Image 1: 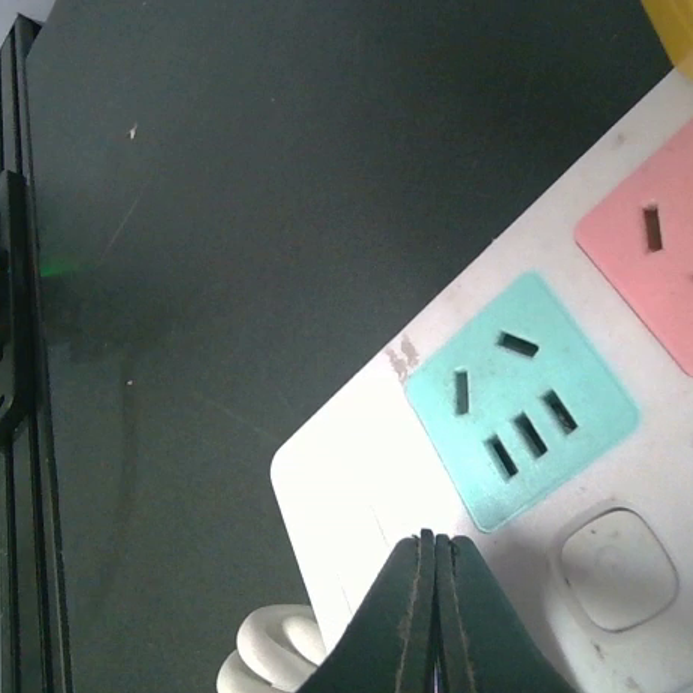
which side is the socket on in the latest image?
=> right
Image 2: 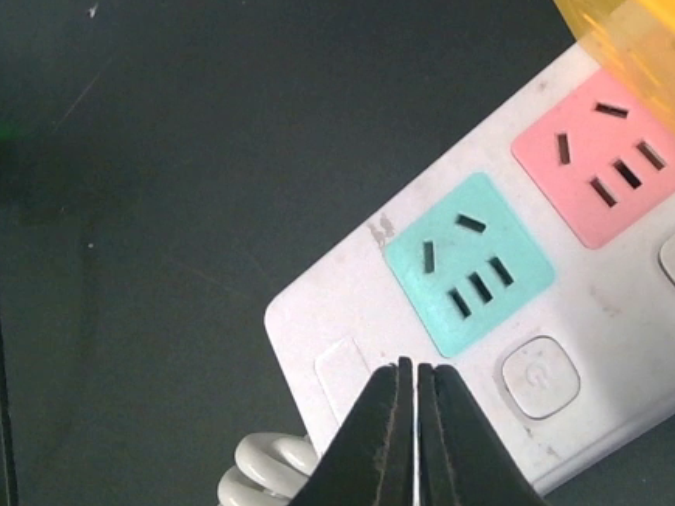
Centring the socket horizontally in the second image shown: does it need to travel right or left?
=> left
